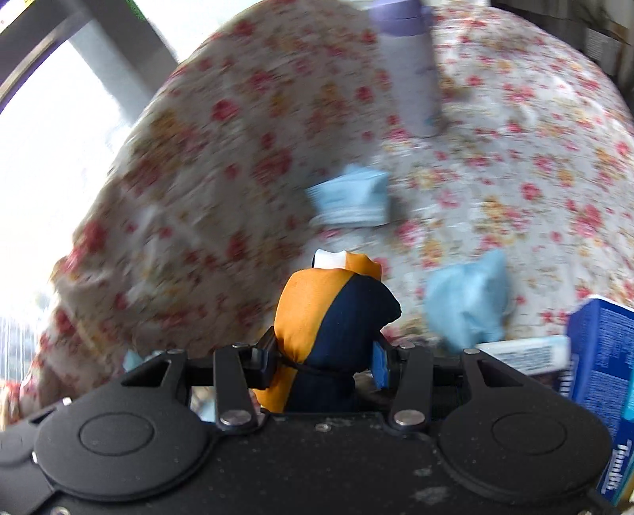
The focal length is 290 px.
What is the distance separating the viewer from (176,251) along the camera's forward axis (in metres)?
0.23

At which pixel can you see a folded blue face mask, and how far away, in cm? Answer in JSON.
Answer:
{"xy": [351, 194], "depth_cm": 28.6}

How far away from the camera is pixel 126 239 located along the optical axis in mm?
211

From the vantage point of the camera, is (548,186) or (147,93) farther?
(147,93)

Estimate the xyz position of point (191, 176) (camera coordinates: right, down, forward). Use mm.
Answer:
(-117, -76, 235)

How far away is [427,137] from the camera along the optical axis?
0.35m

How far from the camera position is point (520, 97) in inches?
12.79

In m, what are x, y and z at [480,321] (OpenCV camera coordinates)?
(0.117, 0.045, 0.197)

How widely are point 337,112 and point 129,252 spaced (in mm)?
288

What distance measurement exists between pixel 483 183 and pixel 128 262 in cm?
36.9

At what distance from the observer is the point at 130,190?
20.7 cm

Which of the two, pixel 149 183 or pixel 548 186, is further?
pixel 548 186

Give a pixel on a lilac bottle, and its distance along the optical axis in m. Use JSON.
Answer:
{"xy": [408, 67], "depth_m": 0.266}

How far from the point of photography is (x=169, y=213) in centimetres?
22.6

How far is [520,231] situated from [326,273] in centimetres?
24.4

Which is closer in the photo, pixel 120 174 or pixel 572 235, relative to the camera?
pixel 120 174

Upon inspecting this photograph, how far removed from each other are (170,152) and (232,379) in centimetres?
22.7

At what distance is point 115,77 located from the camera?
273 mm

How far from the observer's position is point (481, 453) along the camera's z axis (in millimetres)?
41
